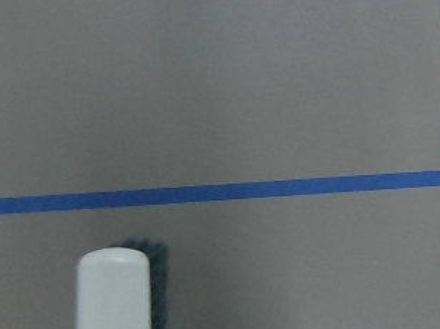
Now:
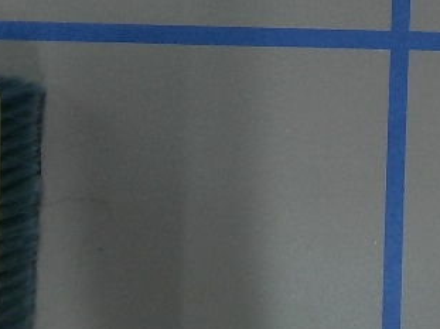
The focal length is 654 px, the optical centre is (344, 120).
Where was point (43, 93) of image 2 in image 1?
[165, 250]
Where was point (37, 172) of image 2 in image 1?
[165, 320]
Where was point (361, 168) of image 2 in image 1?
out of view
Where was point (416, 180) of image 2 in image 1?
out of view
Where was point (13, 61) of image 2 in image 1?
[138, 224]
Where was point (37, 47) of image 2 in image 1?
[158, 210]
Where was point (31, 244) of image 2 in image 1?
out of view
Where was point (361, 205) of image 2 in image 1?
out of view
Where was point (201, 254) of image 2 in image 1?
out of view
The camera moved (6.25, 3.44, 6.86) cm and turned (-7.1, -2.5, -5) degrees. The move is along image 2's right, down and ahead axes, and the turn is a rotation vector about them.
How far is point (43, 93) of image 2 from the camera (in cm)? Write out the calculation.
Same point in image 1: (165, 250)
Lens distortion: small
Without the rotation = (165, 250) rotated by (7.1, 2.5, 5) degrees = (191, 152)
Parallax in x = 191 - 43 = 148 px
Pixels from centre = 191 - 344 = -153 px
Depth = (focal length · move right - pixels from centre · move ahead) / parallax = (654 · 6.25 - (-153) · 6.86) / 148 = (4087.5 - (-1049.58)) / 148 = 5137.08 / 148 = 34.7 cm
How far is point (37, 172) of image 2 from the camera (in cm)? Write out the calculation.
Same point in image 1: (165, 320)
Lens distortion: small
Without the rotation = (165, 320) rotated by (7.1, 2.5, 5) degrees = (187, 218)
Parallax in x = 187 - 37 = 150 px
Pixels from centre = 187 - 344 = -157 px
Depth = (focal length · move right - pixels from centre · move ahead) / parallax = (654 · 6.25 - (-157) · 6.86) / 150 = (4087.5 - (-1077.02)) / 150 = 5164.52 / 150 = 34.4 cm
